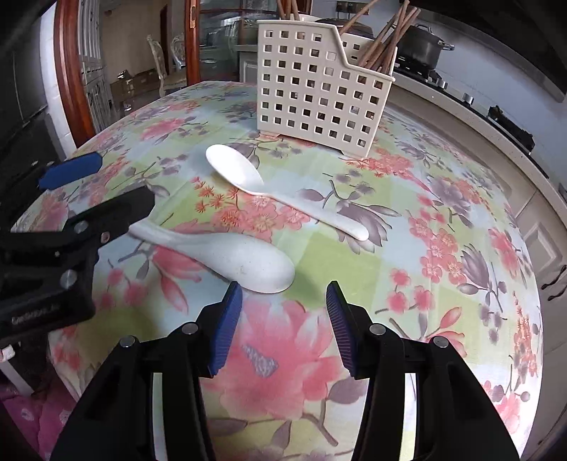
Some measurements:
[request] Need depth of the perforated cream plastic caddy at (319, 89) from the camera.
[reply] 19.1 cm
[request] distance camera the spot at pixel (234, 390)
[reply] 9.4 cm
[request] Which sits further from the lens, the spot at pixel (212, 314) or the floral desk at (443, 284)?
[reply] The floral desk at (443, 284)
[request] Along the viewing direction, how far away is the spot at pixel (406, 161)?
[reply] 26.0 cm
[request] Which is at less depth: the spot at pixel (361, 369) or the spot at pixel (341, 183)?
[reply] The spot at pixel (361, 369)
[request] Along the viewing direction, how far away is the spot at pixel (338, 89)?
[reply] 18.5 cm
